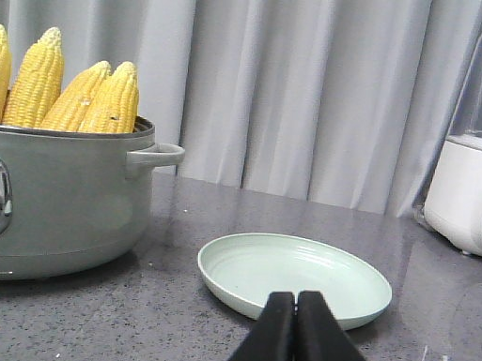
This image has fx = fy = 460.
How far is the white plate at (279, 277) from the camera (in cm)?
46.0
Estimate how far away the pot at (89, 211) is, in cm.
41.5
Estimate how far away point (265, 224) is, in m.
0.70
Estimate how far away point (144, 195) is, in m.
0.46
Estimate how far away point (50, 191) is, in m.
0.36
